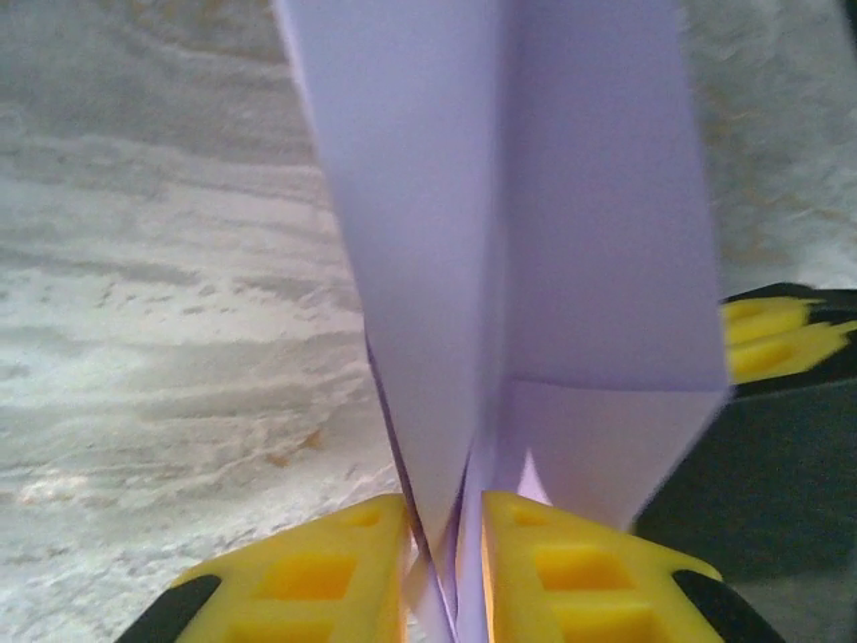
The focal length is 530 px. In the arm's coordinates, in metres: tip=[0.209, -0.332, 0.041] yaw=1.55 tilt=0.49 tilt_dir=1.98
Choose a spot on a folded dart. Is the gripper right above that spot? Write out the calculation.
Folded dart: pixel (536, 201)
Where the gripper would land: (396, 462)
Gap right in the picture ≈ 0.030 m
Gap up in the picture ≈ 0.054 m
Picture right, in the arm's axes = (cos(yaw), sin(yaw)) = (cos(1.55), sin(1.55)) = (0.021, 1.000)
Picture up, in the arm's axes = (-sin(yaw), cos(yaw)) = (-1.000, 0.021)
Move = gap right * picture right + gap up * picture up = 0.030 * (0.021, 1.000) + 0.054 * (-1.000, 0.021) = (-0.053, 0.031) m
Goal = tip + move = (0.209, -0.332) + (-0.053, 0.031) = (0.156, -0.301) m
Length of the move = sqrt((-0.053)^2 + 0.031^2) = 0.061 m
Lined up (within 0.02 m)? 0.061 >= 0.02, so no
